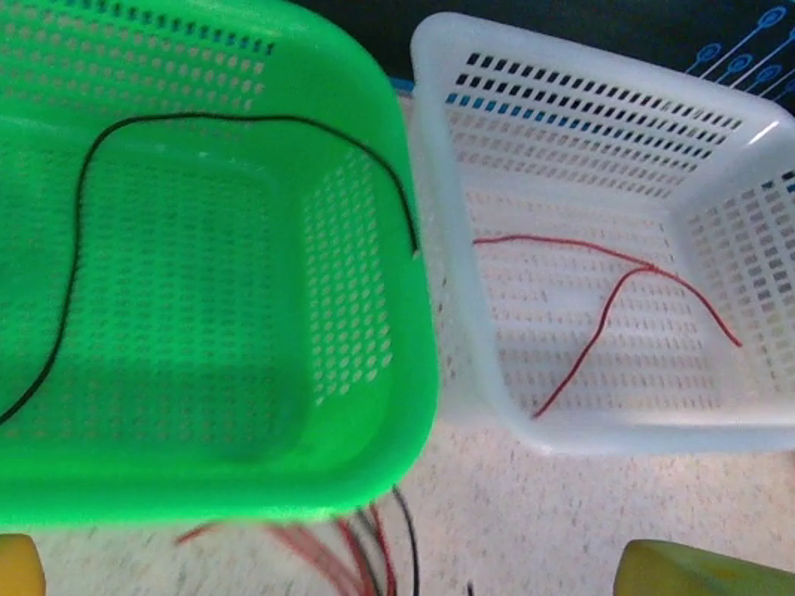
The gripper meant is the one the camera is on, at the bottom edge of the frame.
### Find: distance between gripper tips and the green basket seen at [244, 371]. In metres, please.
0.239 metres

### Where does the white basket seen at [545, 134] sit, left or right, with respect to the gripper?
right

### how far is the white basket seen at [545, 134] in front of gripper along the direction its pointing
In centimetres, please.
38.9 centimetres

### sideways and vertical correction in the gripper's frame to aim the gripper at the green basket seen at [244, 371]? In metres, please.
left by 0.047 metres and down by 0.083 metres

